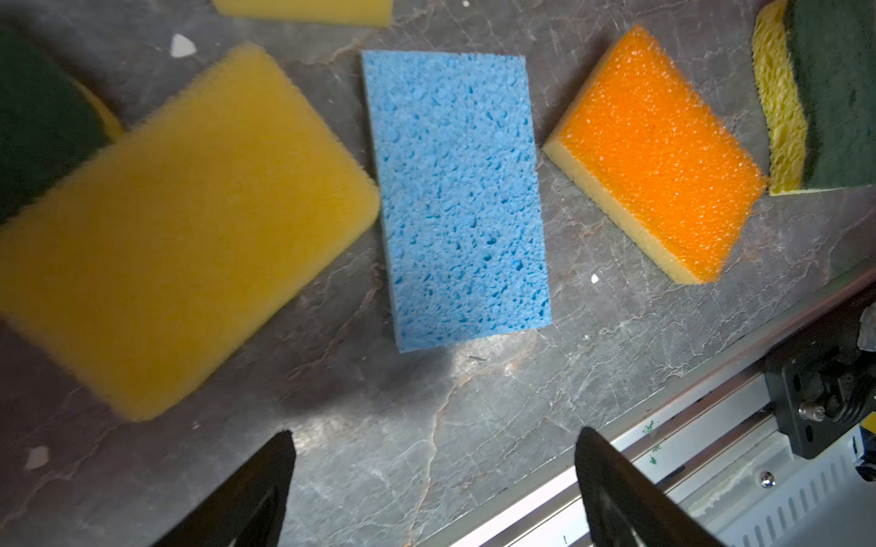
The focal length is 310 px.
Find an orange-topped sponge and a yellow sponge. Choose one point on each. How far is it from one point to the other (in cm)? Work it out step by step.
Orange-topped sponge: pixel (640, 143), depth ~ 15.3 cm
Yellow sponge: pixel (169, 245), depth ~ 10.3 cm
Difference in the image plane ~ 19.7 cm
Depth difference = 15.3 - 10.3 = 5.0 cm
Straight-line distance = sqrt(difference in the image plane**2 + depth difference**2) = sqrt(19.7**2 + 5.0**2) = 20.3 cm
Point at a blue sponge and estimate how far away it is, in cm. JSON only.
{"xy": [448, 105], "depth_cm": 13.7}
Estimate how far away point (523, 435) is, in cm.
16.4
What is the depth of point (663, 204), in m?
0.16
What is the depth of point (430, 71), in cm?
13.5
